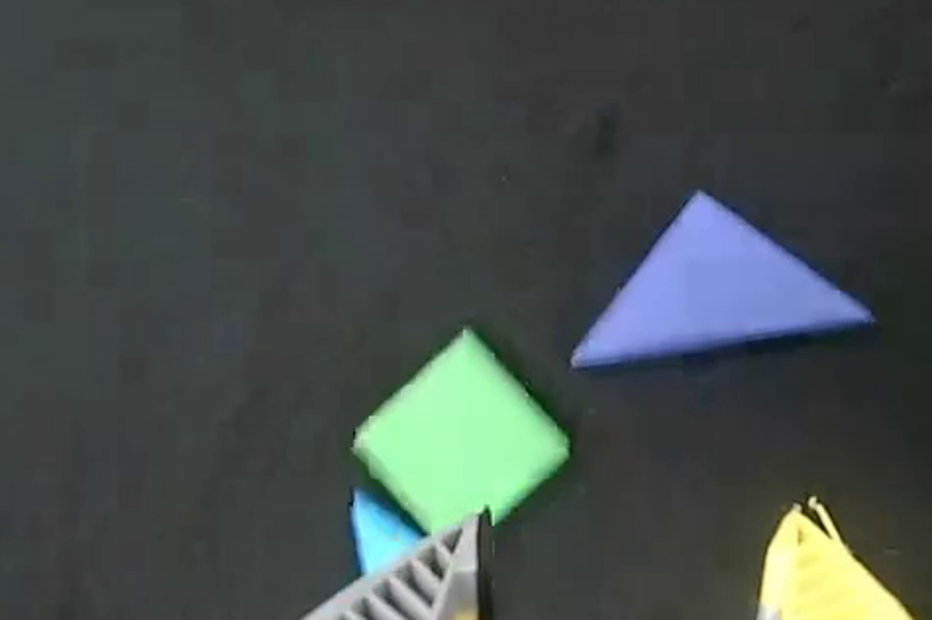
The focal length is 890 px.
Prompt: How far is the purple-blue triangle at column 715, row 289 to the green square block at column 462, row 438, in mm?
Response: 66 mm.

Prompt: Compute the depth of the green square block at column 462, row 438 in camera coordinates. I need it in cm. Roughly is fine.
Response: 20 cm.

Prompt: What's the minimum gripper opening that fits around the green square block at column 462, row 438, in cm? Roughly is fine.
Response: 4 cm.

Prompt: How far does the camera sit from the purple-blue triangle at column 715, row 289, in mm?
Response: 200 mm.

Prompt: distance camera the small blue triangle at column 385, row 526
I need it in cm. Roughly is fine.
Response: 20 cm.

